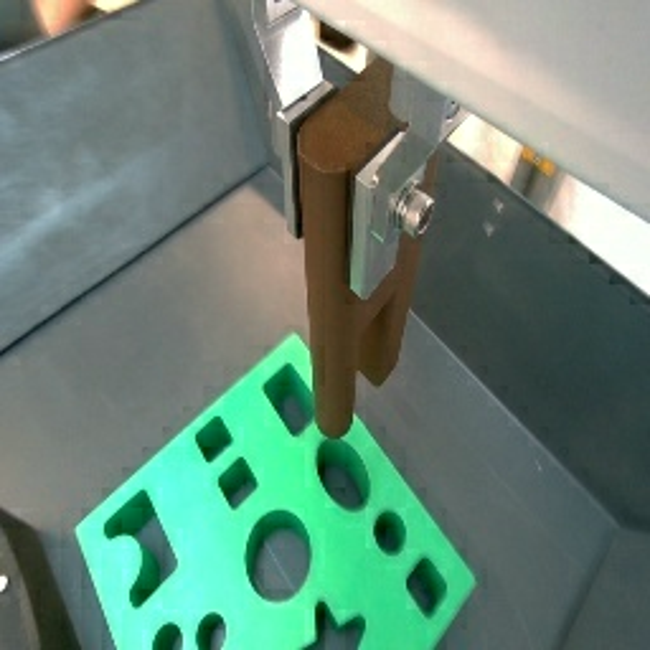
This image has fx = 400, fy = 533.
Operator: The spot located at (x=344, y=280) or the spot at (x=331, y=488), farther from camera? Reply in plain English.
Robot: My answer is the spot at (x=331, y=488).
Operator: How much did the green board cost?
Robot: I can't tell its price from a photo.
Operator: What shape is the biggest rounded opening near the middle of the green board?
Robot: Round, like a circle or oval
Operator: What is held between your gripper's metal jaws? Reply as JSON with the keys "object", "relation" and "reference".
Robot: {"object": "brown piece", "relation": "between", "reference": "metal gripper jaws"}
Operator: camera to the spot at (x=176, y=34) distance pls
A rough figure will do. Reply in plain English.
Robot: 49 cm from the camera.
